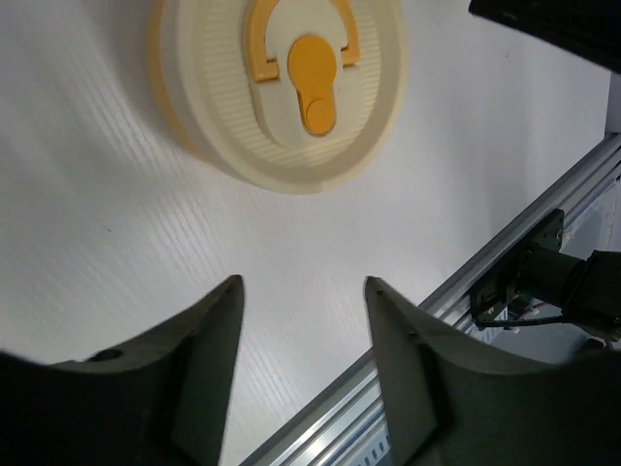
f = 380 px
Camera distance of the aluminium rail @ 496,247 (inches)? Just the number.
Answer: 18
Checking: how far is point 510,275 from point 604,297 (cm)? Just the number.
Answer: 10
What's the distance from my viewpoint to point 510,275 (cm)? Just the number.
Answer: 46
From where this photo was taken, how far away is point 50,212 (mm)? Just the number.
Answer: 178
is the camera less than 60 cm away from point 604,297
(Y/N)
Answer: Y
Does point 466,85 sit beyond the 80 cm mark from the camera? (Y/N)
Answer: N
